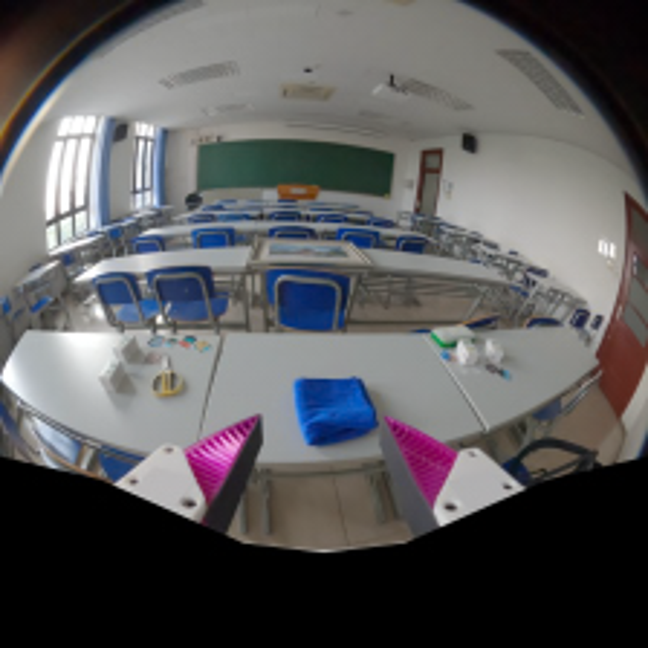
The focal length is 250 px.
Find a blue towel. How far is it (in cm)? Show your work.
Pixel: (328, 409)
Opposite edges: (299, 412), (374, 409)
Size in the image = √((374 − 299)² + (412 − 409)²) = 75 px
Physical size ≈ 14.3 cm
Depth = focal length × physical size / size in the image = 250 × 14.3 / 75 = 47.7 cm
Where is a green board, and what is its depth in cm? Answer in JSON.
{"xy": [253, 163], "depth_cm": 564.6}
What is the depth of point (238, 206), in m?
3.40
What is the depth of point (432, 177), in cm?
540.5
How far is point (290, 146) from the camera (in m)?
5.59
